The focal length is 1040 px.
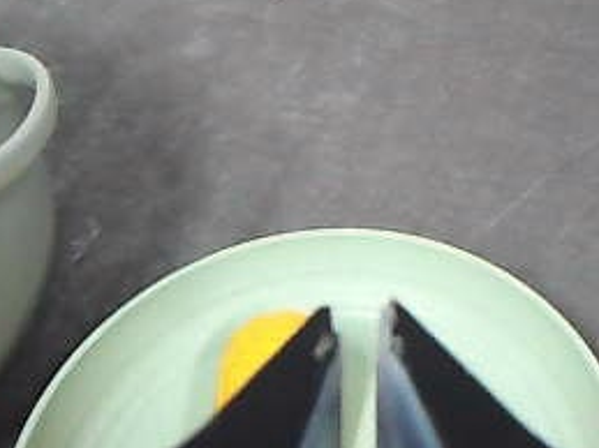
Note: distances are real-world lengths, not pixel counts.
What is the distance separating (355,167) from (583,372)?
154mm

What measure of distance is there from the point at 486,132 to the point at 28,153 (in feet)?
0.740

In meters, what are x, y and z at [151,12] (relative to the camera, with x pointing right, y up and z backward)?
(-0.081, 0.116, -0.567)

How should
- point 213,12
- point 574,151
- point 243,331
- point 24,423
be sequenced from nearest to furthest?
point 243,331, point 24,423, point 574,151, point 213,12

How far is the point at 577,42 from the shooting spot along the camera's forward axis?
0.502m

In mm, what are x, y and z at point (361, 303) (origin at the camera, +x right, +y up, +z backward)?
(24, -30, -402)

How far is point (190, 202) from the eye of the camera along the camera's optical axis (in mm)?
465

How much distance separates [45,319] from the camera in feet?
1.413

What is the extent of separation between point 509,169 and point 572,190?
29 millimetres

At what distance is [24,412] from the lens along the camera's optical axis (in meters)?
0.402

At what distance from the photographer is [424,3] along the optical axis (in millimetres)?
542

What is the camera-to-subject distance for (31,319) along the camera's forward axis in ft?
1.416

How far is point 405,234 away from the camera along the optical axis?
1.427ft

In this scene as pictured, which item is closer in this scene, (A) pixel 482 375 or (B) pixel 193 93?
(A) pixel 482 375

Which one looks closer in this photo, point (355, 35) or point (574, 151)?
point (574, 151)

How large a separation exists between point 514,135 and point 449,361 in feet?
1.207

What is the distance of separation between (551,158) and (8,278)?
0.759 feet

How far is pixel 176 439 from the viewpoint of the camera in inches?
14.96

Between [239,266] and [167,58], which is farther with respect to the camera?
[167,58]

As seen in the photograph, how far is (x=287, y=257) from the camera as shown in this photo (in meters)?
0.406

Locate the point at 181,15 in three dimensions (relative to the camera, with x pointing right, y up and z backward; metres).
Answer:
(-0.064, 0.114, -0.564)

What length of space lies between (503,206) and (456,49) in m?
0.110

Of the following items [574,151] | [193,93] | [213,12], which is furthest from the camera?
[213,12]
